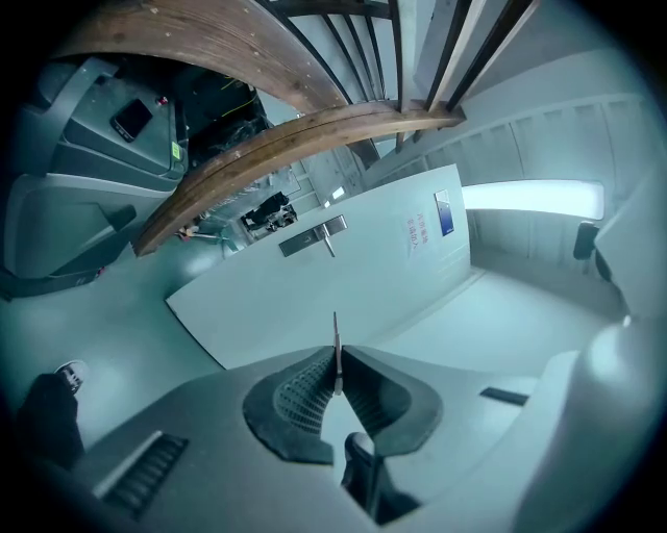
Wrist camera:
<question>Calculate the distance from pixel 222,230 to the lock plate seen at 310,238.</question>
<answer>My estimate is 162.5 cm.</answer>
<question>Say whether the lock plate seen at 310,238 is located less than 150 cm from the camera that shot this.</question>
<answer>yep</answer>
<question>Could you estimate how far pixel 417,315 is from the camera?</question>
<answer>Roughly 105.0 cm from the viewpoint.</answer>
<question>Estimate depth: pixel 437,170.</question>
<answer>Close to 79.5 cm.</answer>
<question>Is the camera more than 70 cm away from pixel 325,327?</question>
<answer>yep</answer>
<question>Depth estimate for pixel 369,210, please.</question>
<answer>Its depth is about 78.8 cm.</answer>
